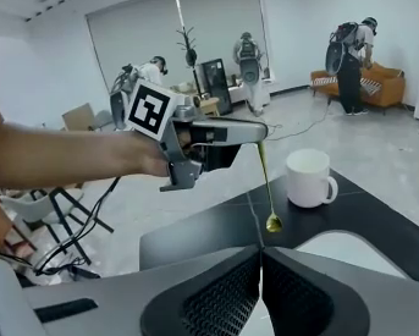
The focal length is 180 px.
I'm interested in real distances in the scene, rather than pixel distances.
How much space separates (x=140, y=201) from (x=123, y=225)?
30.7 centimetres

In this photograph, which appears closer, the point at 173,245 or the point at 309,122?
the point at 173,245

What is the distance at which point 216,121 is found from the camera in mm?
257

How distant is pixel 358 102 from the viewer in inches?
78.97

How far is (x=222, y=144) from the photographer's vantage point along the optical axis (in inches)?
10.03

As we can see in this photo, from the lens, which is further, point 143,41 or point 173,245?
point 143,41

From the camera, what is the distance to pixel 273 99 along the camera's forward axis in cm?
355.0

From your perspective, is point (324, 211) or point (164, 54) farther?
point (164, 54)

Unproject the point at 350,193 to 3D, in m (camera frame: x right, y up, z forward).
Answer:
(0.287, -0.059, 0.311)

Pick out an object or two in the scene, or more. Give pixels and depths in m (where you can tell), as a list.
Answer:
- table (193, 234): 0.370 m
- cup (308, 178): 0.283 m
- spoon (274, 224)

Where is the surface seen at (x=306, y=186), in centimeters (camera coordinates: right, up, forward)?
(16.7, -3.5, 29.3)

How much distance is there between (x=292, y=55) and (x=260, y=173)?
3.440m

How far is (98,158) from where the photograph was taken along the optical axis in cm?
28.2

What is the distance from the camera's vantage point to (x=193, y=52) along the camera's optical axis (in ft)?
9.550

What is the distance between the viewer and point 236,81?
3.722 metres

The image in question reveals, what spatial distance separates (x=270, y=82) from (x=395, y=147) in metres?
2.989

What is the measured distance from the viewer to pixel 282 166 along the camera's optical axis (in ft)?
5.419

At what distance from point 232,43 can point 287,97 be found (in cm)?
162.2
